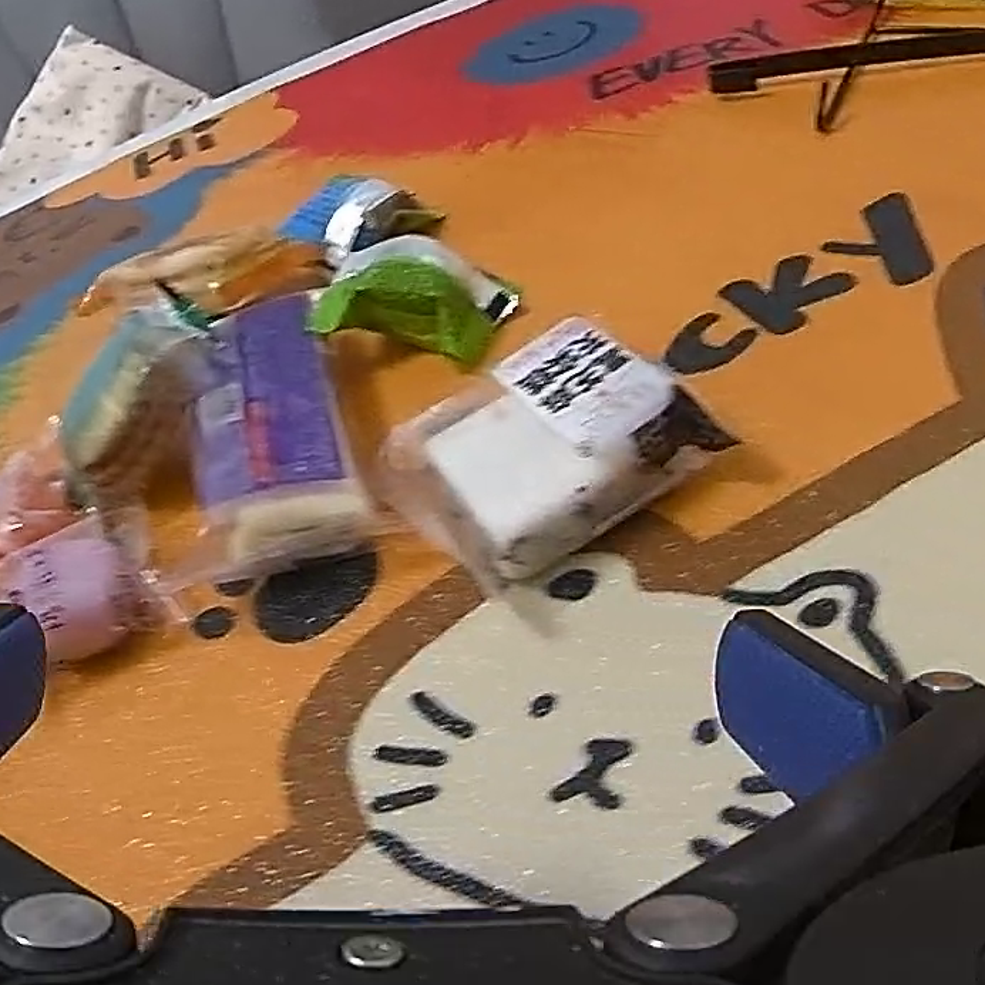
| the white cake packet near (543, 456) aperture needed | 0.07 m |
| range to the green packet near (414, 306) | 0.33 m |
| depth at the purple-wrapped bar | 0.30 m |
